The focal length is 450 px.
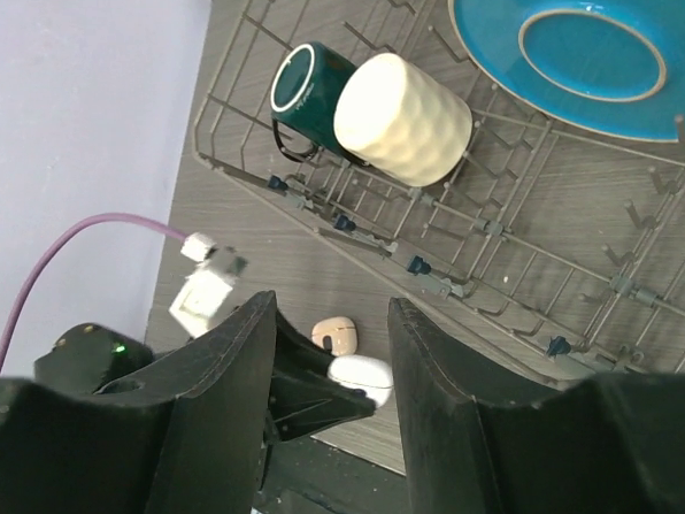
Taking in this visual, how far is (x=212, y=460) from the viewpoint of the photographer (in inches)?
3.14

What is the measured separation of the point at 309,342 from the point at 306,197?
6.10 inches

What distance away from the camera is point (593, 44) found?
0.769 ft

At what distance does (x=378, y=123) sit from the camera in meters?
0.340

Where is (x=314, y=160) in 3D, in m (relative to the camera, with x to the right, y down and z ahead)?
(-0.033, -0.114, 0.529)

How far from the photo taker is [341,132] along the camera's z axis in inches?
14.70

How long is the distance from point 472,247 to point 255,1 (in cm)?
56.4

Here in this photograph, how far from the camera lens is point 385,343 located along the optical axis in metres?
0.452

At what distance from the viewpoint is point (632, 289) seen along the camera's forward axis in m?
0.320

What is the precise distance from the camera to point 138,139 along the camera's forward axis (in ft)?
2.567

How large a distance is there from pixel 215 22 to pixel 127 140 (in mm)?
261

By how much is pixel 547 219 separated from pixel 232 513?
351 mm

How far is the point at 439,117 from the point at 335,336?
23.6 cm

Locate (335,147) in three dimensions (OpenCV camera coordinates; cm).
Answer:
(-0.8, -11.1, 45.7)

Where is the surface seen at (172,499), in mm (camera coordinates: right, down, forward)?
(-25, 36, 67)

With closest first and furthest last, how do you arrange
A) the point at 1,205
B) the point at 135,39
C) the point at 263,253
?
the point at 263,253
the point at 1,205
the point at 135,39

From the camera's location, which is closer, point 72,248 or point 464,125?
point 464,125

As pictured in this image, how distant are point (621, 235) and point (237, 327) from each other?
1.073 ft

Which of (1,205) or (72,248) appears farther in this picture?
(72,248)

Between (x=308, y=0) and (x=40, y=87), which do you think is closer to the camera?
(x=308, y=0)

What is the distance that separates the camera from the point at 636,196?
13.18 inches

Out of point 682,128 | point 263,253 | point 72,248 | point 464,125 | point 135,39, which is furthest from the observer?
point 135,39

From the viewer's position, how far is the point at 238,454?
99 mm
